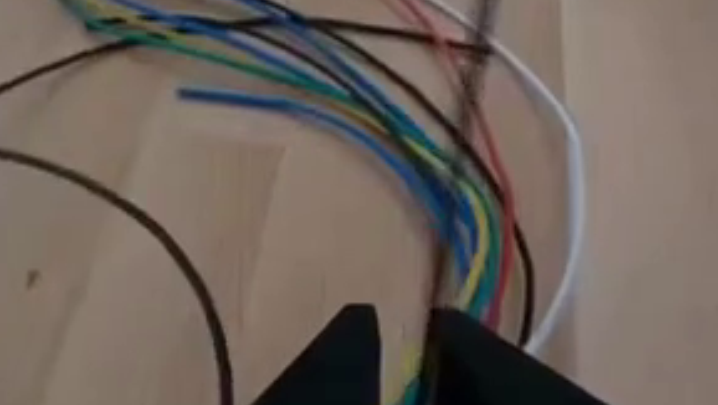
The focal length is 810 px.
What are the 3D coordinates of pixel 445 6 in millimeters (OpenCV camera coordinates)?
(31, -71, 293)

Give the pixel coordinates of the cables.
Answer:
[351, 83]

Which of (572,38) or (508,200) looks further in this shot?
(572,38)

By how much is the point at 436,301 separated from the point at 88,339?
91mm

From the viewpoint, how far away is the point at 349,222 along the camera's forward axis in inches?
9.09

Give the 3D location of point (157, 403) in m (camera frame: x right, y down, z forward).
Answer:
(-0.049, 0.049, 0.194)

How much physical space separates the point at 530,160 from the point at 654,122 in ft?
0.150

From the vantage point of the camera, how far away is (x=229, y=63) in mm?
269

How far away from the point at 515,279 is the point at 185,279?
0.090 meters

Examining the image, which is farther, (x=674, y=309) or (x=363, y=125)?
(x=363, y=125)

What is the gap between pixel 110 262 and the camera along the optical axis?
218 millimetres

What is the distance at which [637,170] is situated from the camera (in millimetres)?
247

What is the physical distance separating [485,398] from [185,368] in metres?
0.135

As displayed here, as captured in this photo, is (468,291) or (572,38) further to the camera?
(572,38)

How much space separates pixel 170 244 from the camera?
8.75 inches

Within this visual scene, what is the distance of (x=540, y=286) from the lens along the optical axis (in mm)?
219

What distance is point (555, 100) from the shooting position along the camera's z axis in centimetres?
26.5

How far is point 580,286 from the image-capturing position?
220mm
